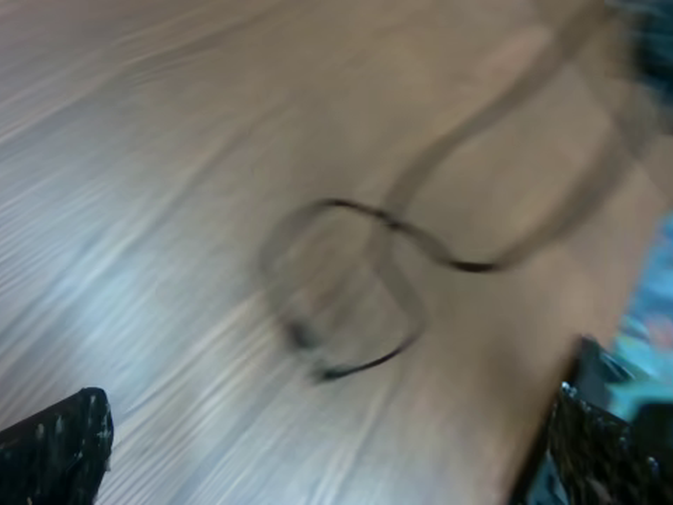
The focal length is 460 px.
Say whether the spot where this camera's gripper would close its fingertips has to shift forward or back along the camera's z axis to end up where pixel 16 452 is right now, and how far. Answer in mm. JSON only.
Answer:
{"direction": "back", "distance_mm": 28}

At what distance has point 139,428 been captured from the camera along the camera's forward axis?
348 millimetres

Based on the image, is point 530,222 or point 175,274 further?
point 530,222

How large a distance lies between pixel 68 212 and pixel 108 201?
0.031 meters

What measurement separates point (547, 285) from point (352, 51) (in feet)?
1.310

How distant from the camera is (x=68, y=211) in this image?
358 mm

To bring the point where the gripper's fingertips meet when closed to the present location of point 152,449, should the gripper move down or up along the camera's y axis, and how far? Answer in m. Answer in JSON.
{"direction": "down", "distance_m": 0.118}

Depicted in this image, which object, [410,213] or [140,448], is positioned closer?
[140,448]

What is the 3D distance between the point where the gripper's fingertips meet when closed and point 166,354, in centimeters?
31.0

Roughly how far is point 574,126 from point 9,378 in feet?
2.646

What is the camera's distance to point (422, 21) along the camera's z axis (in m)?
0.618

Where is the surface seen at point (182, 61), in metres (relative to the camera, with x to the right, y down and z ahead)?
(-0.147, -0.183, 0.434)

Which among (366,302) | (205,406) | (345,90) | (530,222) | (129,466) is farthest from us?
(530,222)

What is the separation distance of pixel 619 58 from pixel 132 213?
2.633 ft

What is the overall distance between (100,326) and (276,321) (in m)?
0.146

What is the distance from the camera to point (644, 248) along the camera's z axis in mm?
767

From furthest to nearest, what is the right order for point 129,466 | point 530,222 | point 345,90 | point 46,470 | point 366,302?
point 530,222
point 345,90
point 366,302
point 129,466
point 46,470

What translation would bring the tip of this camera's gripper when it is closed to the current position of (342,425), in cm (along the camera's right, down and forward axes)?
(0.7, 13.0, 33.4)

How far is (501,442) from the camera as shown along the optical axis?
0.519m

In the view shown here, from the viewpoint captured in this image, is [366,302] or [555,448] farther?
[366,302]

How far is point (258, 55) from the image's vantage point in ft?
1.564

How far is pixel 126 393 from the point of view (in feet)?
1.147

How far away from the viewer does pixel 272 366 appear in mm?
410

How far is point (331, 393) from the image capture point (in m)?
0.431

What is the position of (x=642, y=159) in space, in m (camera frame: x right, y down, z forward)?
(0.565, -0.172, 0.833)

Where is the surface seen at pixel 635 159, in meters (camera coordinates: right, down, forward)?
(0.544, -0.169, 0.821)

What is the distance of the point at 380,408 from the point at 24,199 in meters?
0.360
